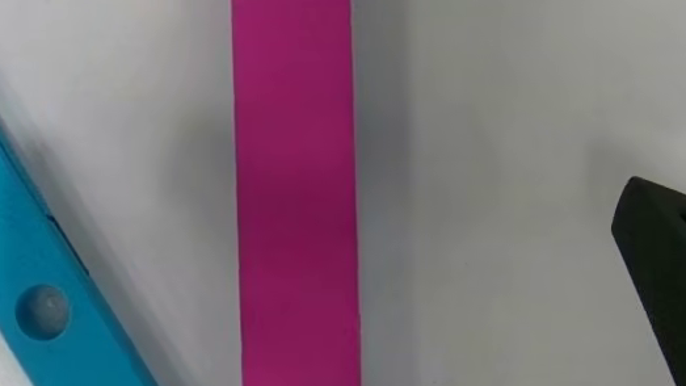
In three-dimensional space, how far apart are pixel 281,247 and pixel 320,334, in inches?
0.6 inches.

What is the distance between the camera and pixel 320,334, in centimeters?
13.9 centimeters.

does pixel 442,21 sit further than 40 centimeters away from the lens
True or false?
False.

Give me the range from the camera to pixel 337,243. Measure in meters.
0.139 meters.

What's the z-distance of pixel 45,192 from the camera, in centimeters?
15.2 centimeters.

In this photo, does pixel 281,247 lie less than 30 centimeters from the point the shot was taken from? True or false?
True.

